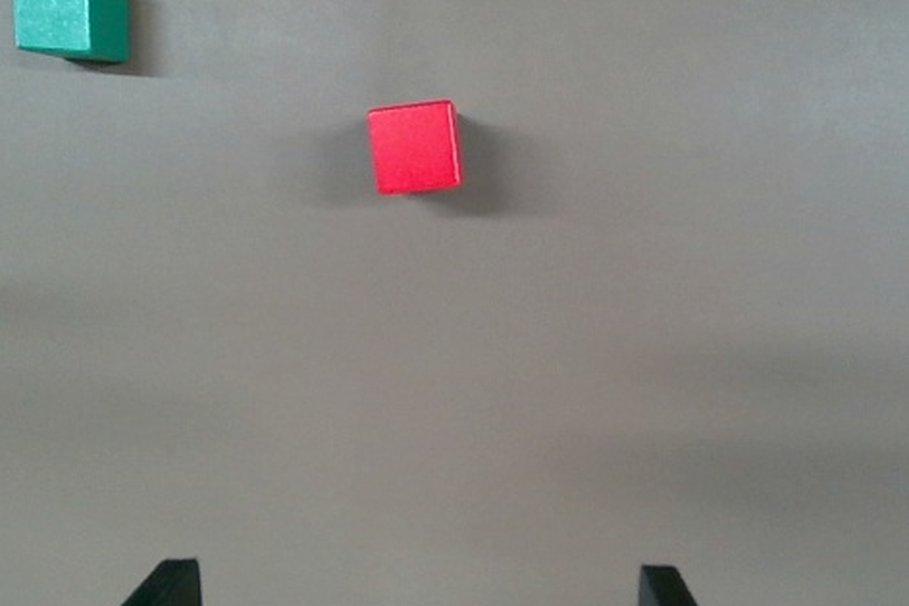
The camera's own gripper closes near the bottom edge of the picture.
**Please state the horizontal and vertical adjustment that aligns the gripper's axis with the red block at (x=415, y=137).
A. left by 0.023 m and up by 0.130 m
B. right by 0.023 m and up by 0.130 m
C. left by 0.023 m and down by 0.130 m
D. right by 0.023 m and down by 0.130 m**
A

